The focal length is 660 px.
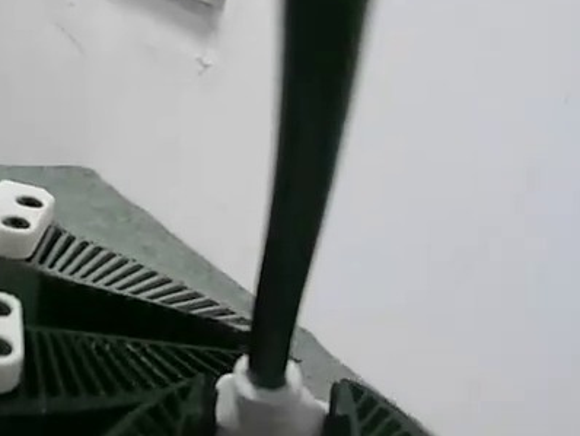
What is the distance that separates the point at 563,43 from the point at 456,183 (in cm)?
12.8

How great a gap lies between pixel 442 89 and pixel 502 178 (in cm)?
9.0

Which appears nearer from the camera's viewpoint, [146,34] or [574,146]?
[574,146]

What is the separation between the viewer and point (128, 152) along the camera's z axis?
788 mm

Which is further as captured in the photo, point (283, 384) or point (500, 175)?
point (500, 175)

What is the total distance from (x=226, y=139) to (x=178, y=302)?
55.7 cm

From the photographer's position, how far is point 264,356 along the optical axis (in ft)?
0.342

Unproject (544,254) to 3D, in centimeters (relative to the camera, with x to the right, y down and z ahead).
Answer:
(19.5, 2.8, 50.0)

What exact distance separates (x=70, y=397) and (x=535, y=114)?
0.464m

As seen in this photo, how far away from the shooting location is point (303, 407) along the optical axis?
0.364 feet

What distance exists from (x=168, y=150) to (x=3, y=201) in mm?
616

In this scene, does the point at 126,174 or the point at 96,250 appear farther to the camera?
the point at 126,174

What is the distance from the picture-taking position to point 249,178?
67.7 cm

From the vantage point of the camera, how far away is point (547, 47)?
49.4 centimetres

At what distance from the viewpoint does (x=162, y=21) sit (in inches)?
29.27

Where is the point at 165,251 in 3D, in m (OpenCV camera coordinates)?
(-0.130, 0.035, 0.690)

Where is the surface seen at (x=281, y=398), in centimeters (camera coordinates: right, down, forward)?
(-0.1, 3.0, 10.8)

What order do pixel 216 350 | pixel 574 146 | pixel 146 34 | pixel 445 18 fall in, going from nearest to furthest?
pixel 216 350 < pixel 574 146 < pixel 445 18 < pixel 146 34

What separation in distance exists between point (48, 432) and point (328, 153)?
6.9cm

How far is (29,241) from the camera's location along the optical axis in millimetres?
135

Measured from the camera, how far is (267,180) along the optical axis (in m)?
0.664

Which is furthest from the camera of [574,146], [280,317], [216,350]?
[574,146]

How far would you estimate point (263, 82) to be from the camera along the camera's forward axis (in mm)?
662
